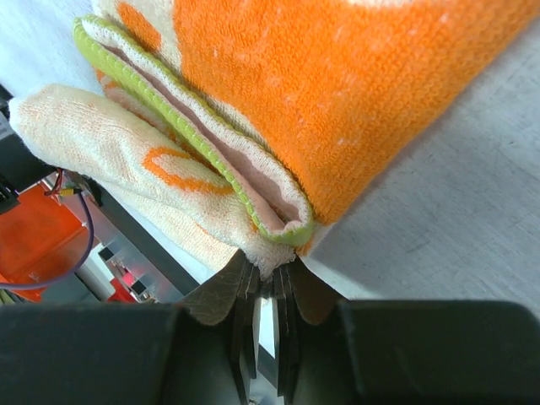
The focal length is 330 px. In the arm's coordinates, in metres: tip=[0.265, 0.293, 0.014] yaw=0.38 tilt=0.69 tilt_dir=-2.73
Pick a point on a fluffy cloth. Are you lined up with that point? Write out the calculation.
Fluffy cloth: pixel (332, 82)
Going straight down, the gripper lands at: (273, 230)
Error right in the image: about 0.019 m
Error up in the image: about 0.084 m
Image right, in the arm's axes = (cos(yaw), sin(yaw)) = (cos(0.38), sin(0.38)) = (0.929, 0.371)
Image up, in the arm's axes = (-sin(yaw), cos(yaw)) = (-0.371, 0.929)
Move = error right * image right + error up * image up = 0.019 * (0.929, 0.371) + 0.084 * (-0.371, 0.929) = (-0.014, 0.085) m
New position = tip + move = (0.265, 0.293) + (-0.014, 0.085) = (0.251, 0.378) m
Distance to move = sqrt((-0.014)^2 + 0.085^2) = 0.086 m
Lined up (within 0.02 m)? 0.086 >= 0.02, so no
